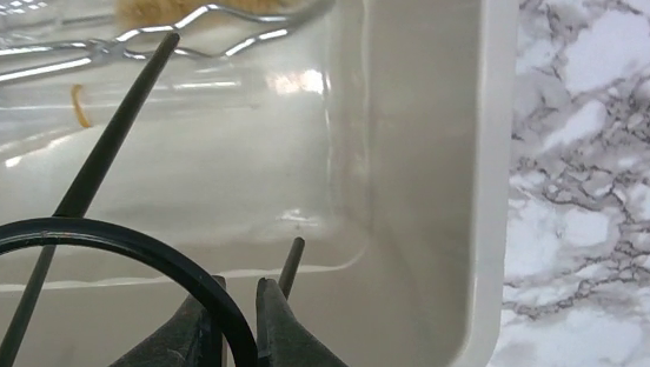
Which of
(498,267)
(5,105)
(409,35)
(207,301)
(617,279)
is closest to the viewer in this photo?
(207,301)

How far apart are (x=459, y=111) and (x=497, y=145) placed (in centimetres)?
1.9

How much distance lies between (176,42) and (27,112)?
9.0 centimetres

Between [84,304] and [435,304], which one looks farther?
[84,304]

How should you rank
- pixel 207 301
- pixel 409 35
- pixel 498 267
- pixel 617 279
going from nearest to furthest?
pixel 207 301 < pixel 498 267 < pixel 409 35 < pixel 617 279

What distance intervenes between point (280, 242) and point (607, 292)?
0.212 meters

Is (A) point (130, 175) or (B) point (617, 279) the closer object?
(A) point (130, 175)

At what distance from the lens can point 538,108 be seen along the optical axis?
1.032ft

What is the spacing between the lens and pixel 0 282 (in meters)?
0.269

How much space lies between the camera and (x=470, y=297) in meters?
0.165

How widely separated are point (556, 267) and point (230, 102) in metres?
0.225

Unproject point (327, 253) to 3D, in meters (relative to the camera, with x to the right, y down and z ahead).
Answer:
(0.001, 0.042, 0.304)

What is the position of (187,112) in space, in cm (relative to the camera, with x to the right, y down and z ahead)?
(-7.6, -3.9, 27.7)

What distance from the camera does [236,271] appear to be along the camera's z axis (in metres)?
0.298

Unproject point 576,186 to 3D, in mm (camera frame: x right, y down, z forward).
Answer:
(149, 3, 327)

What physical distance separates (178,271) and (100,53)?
0.643 ft

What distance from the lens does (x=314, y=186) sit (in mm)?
298

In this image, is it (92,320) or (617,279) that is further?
(617,279)

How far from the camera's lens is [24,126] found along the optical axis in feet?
0.858

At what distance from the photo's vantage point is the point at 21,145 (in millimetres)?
263

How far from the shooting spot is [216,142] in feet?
0.927

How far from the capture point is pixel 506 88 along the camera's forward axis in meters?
0.159

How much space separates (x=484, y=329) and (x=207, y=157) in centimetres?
17.6
